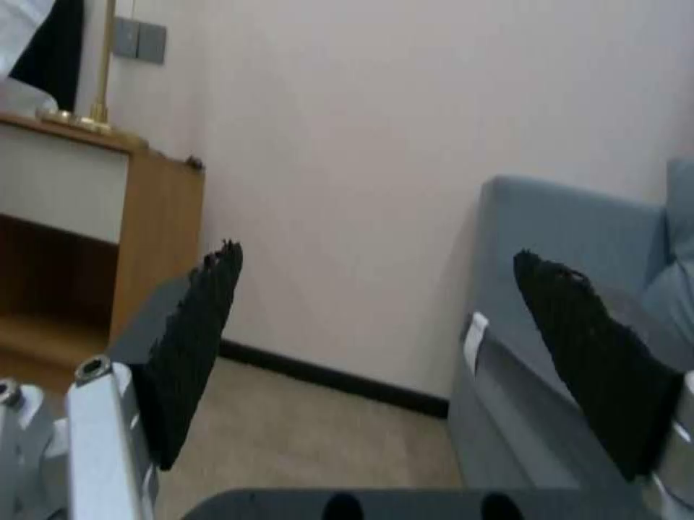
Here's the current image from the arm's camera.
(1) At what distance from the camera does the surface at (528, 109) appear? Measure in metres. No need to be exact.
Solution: Close to 1.08 metres.
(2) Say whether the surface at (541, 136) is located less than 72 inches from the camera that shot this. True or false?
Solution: true
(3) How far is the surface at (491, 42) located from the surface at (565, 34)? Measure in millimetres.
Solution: I'd say 220 millimetres.
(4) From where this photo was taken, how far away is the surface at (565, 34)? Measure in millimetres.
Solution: Estimated at 1062 millimetres.
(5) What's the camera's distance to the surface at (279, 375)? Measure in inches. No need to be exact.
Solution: It's roughly 45 inches from the lens.
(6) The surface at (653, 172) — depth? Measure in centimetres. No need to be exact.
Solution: It's 106 centimetres away.
